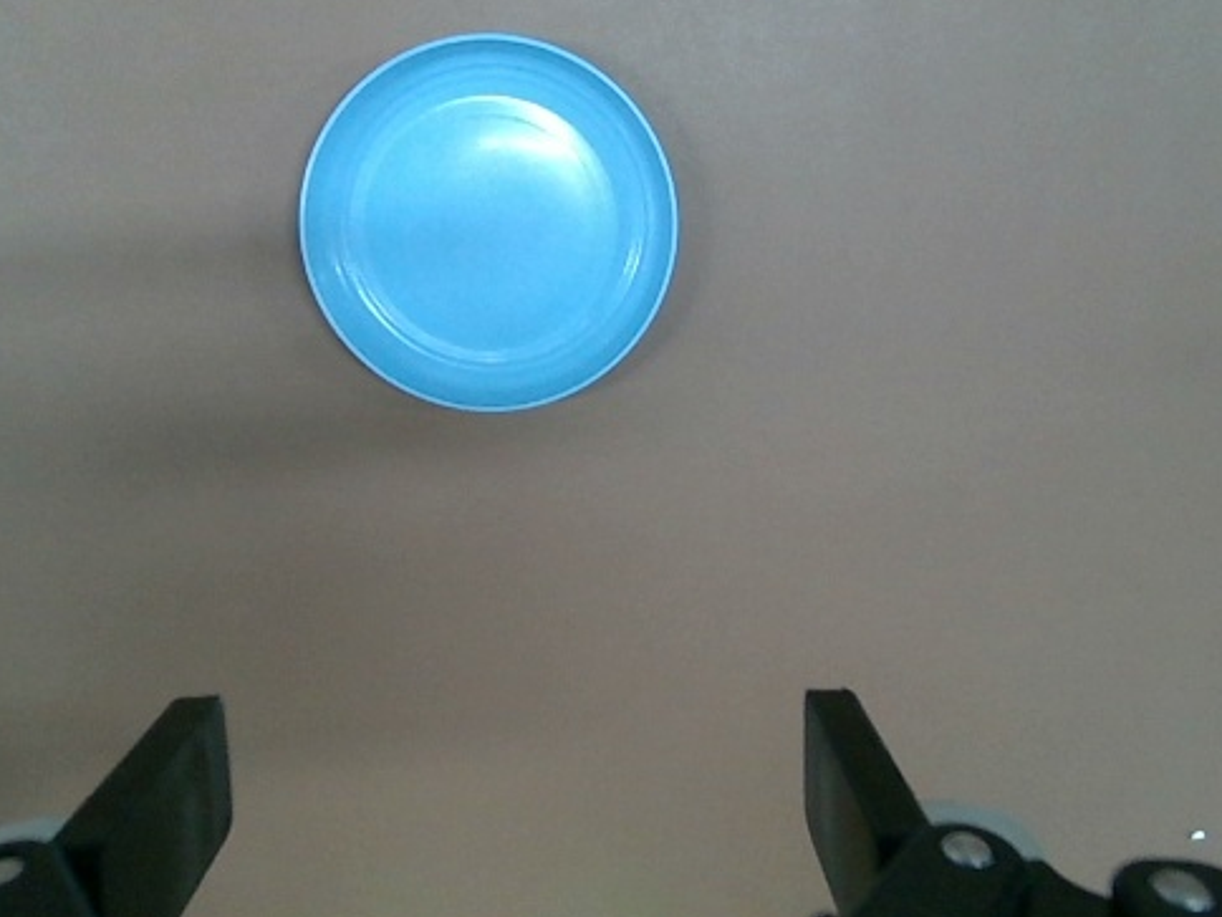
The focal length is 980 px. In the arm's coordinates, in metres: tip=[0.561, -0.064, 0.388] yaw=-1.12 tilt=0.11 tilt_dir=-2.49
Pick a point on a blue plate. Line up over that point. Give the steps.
Blue plate: at (491, 213)
Spot straight below the gripper: (542, 304)
Gap right in the image ≈ -0.027 m
Gap up in the image ≈ 0.051 m
Image right, in the arm's axes = (cos(yaw), sin(yaw)) = (cos(-1.12), sin(-1.12)) = (0.436, -0.900)
Image up, in the arm's axes = (-sin(yaw), cos(yaw)) = (0.900, 0.436)
Move = gap right * image right + gap up * image up = -0.027 * (0.436, -0.900) + 0.051 * (0.900, 0.436) = (0.034, 0.047) m
Target = tip + move = (0.561, -0.064) + (0.034, 0.047) = (0.595, -0.017) m
Length of the move = sqrt(0.034^2 + 0.047^2) = 0.058 m
Lined up already (within 0.02 m)? 0.058 >= 0.02, so no
